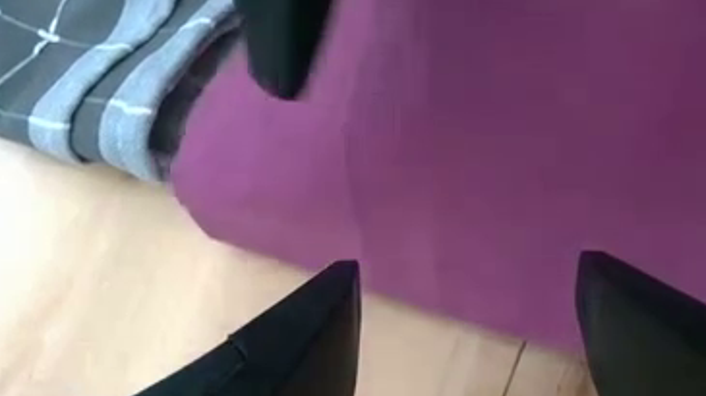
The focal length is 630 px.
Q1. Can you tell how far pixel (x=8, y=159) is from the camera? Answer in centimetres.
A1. Approximately 24 centimetres.

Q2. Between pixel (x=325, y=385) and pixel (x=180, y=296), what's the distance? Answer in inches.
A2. Approximately 5 inches.

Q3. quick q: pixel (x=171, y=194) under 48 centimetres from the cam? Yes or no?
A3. Yes.

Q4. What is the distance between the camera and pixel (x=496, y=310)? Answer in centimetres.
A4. Approximately 16 centimetres.

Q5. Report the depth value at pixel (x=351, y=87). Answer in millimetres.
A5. Approximately 187 millimetres.

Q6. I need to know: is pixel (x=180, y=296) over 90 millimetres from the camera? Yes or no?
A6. Yes.

